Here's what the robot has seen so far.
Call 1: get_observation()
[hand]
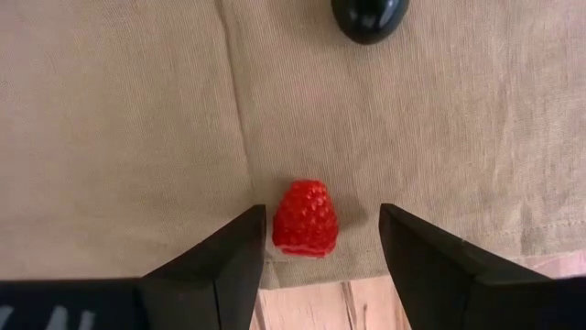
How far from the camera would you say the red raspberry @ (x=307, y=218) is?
Roughly 4.1 inches.
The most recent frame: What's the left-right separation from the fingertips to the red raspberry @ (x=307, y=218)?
Left by 0.3 inches.
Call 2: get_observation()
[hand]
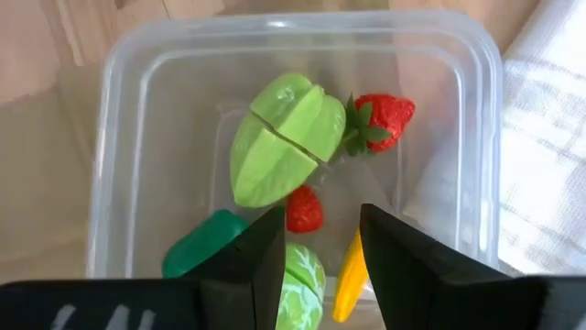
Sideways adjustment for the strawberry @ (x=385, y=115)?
Right by 1.3 inches.
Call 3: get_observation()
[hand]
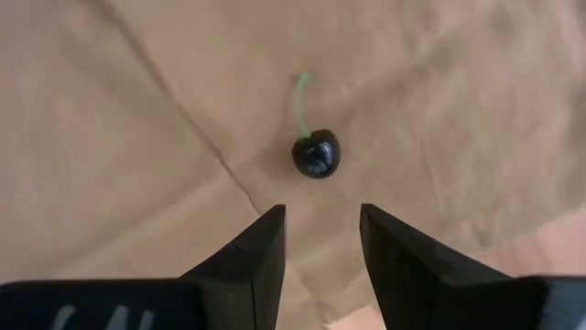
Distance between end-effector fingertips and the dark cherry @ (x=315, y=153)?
Roughly 1.9 inches.
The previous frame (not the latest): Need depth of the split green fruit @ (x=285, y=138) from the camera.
Roughly 5.8 inches.
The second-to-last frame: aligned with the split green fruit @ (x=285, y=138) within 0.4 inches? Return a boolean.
False
